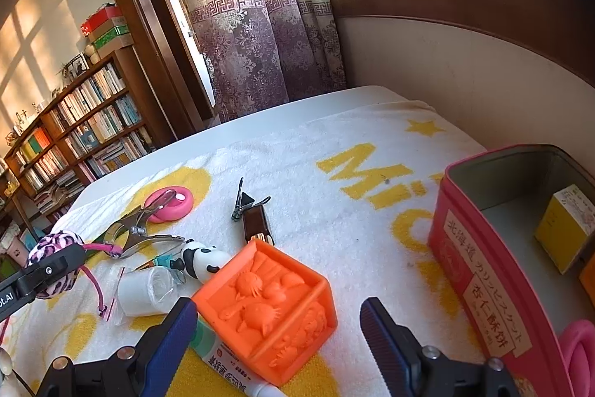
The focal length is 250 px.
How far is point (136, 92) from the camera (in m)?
1.176
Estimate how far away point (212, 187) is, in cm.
30.0
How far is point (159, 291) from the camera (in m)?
0.168
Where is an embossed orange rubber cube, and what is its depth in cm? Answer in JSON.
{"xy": [270, 308], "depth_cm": 11.1}
